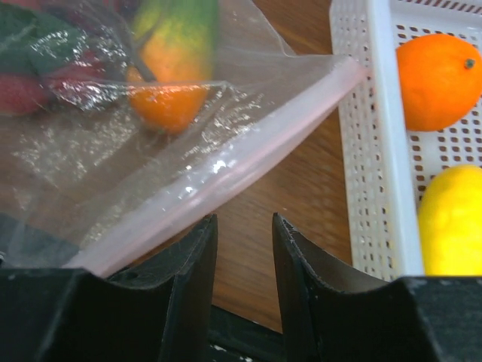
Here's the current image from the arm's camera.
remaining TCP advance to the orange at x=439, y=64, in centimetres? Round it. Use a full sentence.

The orange at x=439, y=64 lies ahead of the gripper tips, along the gripper axis, by 12 cm.

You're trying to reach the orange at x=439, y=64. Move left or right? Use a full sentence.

For alignment with the orange at x=439, y=64, the direction of travel is right.

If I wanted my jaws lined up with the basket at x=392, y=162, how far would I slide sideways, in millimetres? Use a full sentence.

The lateral offset of the basket at x=392, y=162 from the gripper fingertips is 77 mm to the right.

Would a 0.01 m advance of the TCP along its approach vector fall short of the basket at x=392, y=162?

yep

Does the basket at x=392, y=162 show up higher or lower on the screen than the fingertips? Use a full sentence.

In the picture, the basket at x=392, y=162 appears higher than the fingertips.

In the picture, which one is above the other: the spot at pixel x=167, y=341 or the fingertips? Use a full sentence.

In the picture, the fingertips are above the spot at pixel x=167, y=341.

